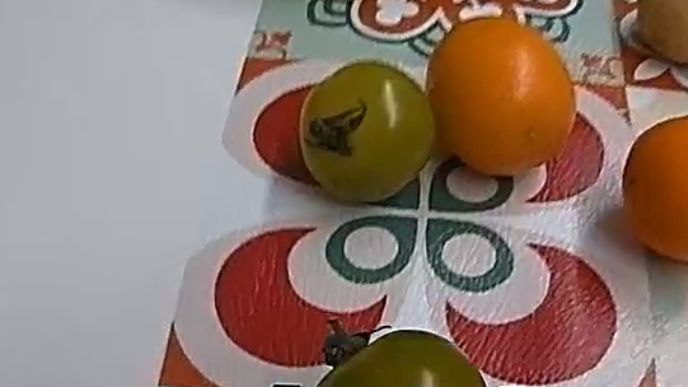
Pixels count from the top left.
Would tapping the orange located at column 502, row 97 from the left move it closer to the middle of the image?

no

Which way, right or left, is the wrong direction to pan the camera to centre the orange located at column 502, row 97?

left

